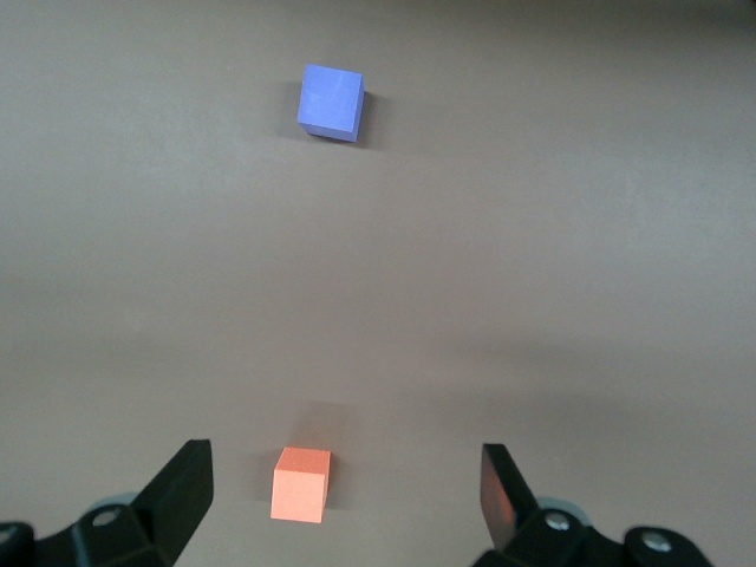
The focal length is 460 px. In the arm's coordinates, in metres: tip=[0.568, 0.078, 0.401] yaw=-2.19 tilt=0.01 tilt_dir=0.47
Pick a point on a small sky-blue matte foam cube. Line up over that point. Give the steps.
Small sky-blue matte foam cube: at (332, 91)
Spot straight below the gripper: (372, 297)
Offset right in the picture ≈ -0.036 m
Offset up in the picture ≈ 0.225 m
Picture right, in the arm's axes = (cos(yaw), sin(yaw)) = (cos(-2.19), sin(-2.19)) = (-0.580, -0.814)
Picture up, in the arm's axes = (-sin(yaw), cos(yaw)) = (0.814, -0.580)
Move = offset right · picture right + offset up · picture up = -0.036 · (-0.580, -0.814) + 0.225 · (0.814, -0.580) = (0.204, -0.101) m
Target = tip + move = (0.568, 0.078) + (0.204, -0.101) = (0.772, -0.023) m
Distance to move = √(0.204² + (-0.101)²) = 0.228 m
Lined up before the move (within 0.02 m)? 0.228 ≥ 0.02, so no
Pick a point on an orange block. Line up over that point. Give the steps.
Orange block: at (300, 475)
Spot straight below the gripper: (372, 297)
Offset right in the picture ≈ -0.088 m
Offset up in the picture ≈ -0.204 m
Picture right, in the arm's axes = (cos(yaw), sin(yaw)) = (cos(-2.19), sin(-2.19)) = (-0.580, -0.814)
Picture up, in the arm's axes = (-sin(yaw), cos(yaw)) = (0.814, -0.580)
Move = offset right · picture right + offset up · picture up = -0.088 · (-0.580, -0.814) + (-0.204) · (0.814, -0.580) = (-0.115, 0.190) m
Target = tip + move = (0.568, 0.078) + (-0.115, 0.190) = (0.453, 0.268) m
Distance to move = √((-0.115)² + 0.190²) = 0.222 m
Lined up before the move (within 0.02 m)? 0.222 ≥ 0.02, so no
